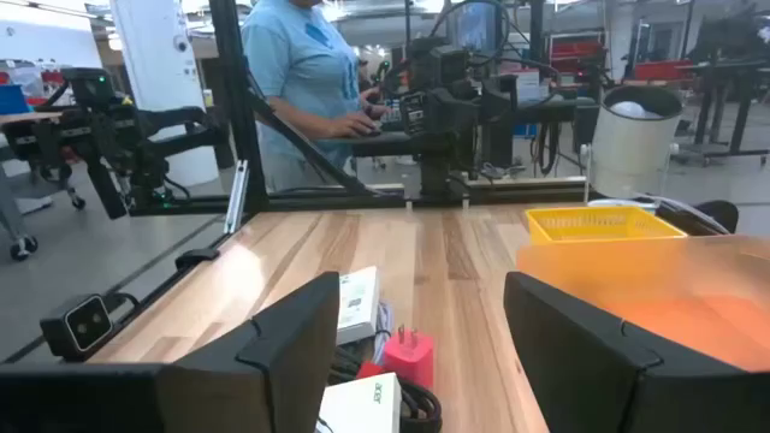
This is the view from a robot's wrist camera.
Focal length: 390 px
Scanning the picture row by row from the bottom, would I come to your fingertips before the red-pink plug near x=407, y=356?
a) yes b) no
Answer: b)
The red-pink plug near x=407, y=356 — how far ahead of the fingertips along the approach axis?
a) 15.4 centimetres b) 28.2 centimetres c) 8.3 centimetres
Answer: a)
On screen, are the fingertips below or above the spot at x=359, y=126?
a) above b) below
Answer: b)
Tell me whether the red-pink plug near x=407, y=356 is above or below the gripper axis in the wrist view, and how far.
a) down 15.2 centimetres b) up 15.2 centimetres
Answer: a)
